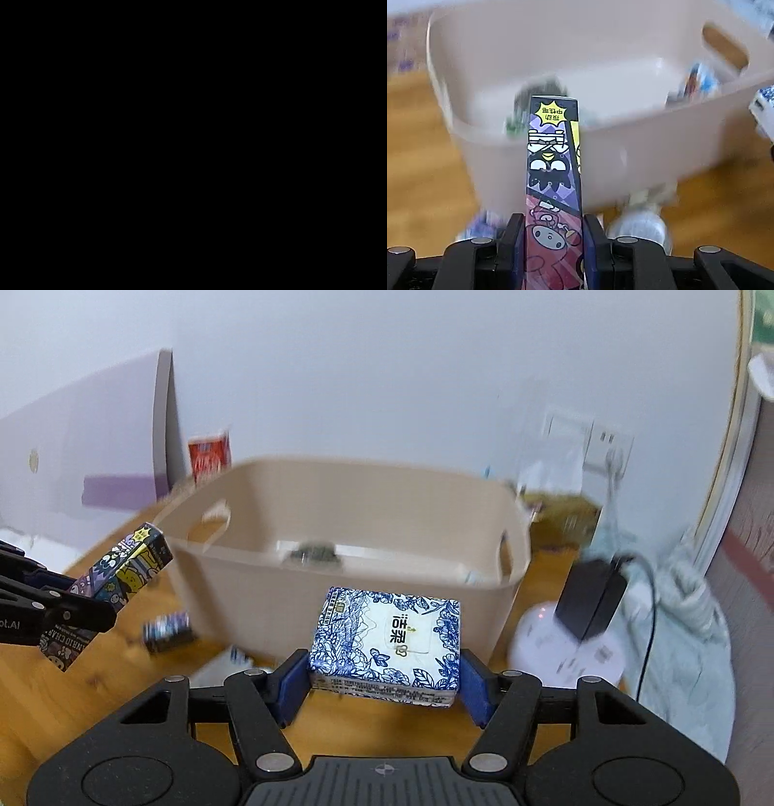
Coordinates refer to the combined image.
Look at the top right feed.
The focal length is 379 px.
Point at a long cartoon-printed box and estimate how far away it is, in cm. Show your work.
Location: (554, 202)
Opposite edges: (525, 212), (581, 211)
Size in pixels = √((581 - 525)² + (212 - 211)²) = 56 px
True size ≈ 2.1 cm
Depth = focal length · true size / size in pixels = 379 · 2.1 / 56 = 14.2 cm
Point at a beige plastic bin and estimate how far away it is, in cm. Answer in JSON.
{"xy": [657, 4], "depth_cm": 41.7}
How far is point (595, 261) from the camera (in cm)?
10.3
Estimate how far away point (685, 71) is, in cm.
44.2
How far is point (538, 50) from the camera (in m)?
0.408
